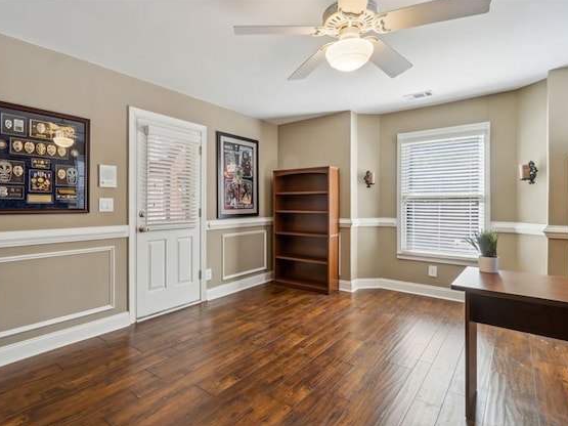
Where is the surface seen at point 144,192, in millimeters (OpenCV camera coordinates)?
(-1514, -227, 3218)

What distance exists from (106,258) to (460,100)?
4533 millimetres

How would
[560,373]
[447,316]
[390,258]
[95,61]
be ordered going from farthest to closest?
1. [390,258]
2. [447,316]
3. [95,61]
4. [560,373]

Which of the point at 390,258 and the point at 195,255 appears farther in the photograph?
the point at 390,258

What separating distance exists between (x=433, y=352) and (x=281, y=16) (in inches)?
113

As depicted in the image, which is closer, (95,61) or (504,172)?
(95,61)

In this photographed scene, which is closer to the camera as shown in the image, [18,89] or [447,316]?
[18,89]

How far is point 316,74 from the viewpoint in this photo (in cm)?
314

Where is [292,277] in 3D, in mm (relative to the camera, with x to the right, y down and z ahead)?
(120, 1017, 4838)

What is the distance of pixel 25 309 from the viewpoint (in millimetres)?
2359

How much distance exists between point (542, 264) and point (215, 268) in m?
3.75

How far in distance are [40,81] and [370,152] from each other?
3954 mm

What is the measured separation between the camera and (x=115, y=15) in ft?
6.89

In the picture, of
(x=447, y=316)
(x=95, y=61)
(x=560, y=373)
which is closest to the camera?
(x=560, y=373)

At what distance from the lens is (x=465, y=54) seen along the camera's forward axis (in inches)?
111

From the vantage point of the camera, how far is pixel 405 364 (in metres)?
2.41

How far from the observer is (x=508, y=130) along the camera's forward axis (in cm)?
374

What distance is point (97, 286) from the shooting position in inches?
111

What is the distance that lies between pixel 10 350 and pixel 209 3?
2989 millimetres

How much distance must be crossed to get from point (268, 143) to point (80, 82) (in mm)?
2770

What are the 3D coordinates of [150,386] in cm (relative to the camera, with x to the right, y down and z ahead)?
(-92, 119, 203)

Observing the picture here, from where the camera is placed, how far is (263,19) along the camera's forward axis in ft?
7.23

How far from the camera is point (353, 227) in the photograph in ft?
14.6
